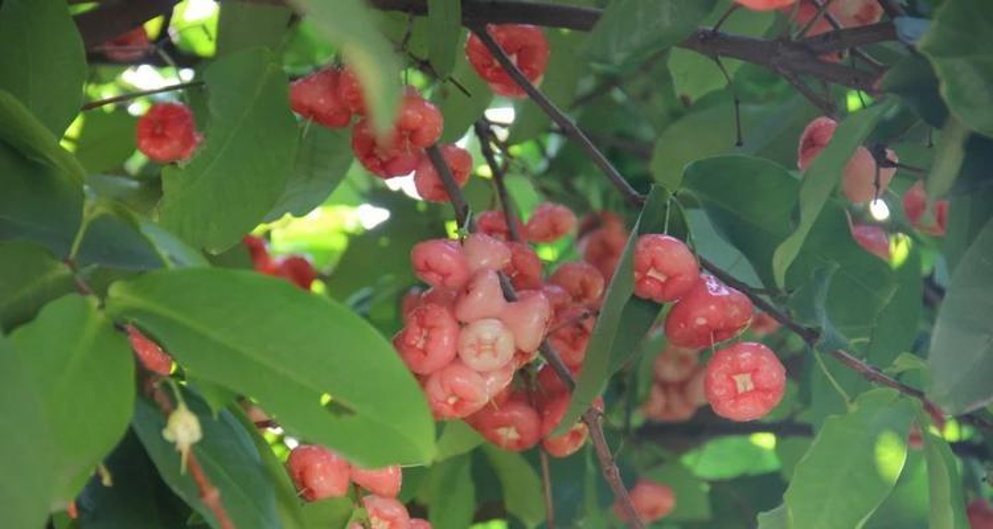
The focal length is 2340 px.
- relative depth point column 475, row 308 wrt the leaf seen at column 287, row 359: 241 mm
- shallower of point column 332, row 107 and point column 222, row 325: point column 222, row 325
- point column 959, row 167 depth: 1164 mm
